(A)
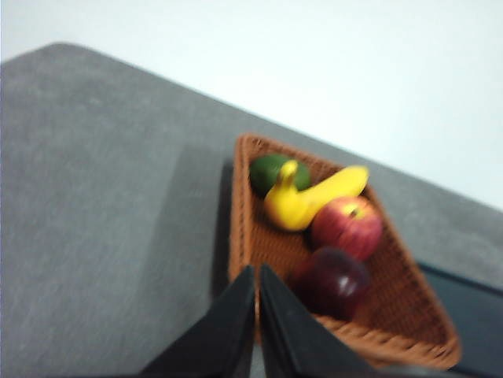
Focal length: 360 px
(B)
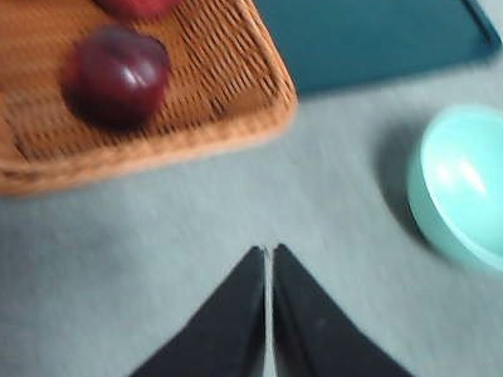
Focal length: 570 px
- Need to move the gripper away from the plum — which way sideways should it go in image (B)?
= right
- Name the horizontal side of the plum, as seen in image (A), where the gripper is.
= left
